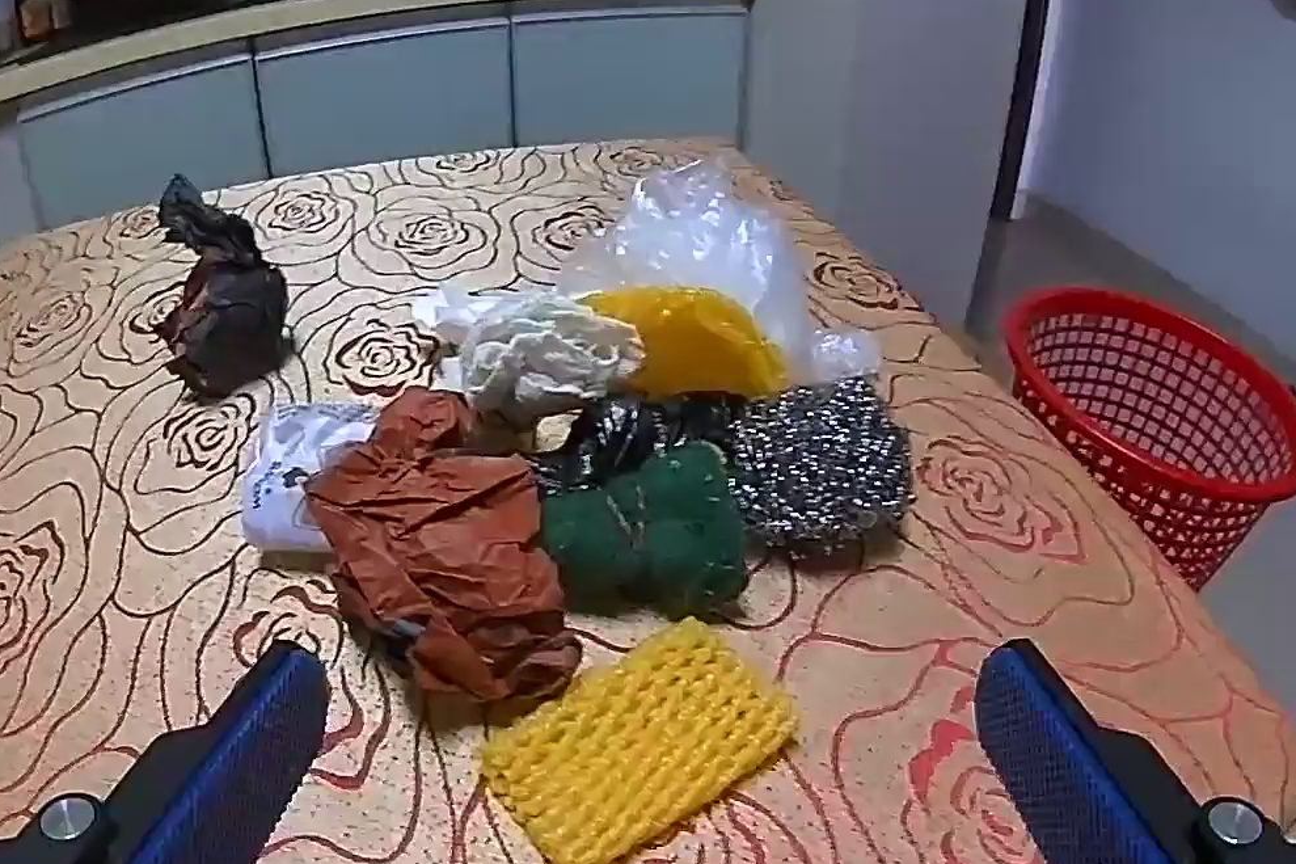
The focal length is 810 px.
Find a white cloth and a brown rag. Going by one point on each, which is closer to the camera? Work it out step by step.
White cloth: at (300, 441), depth ≈ 26.3 cm
Brown rag: at (431, 530), depth ≈ 21.3 cm
Depths: 21.3 < 26.3
Closer to the camera: brown rag
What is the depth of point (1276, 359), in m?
1.607
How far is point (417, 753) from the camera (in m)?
0.208
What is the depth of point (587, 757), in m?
0.194
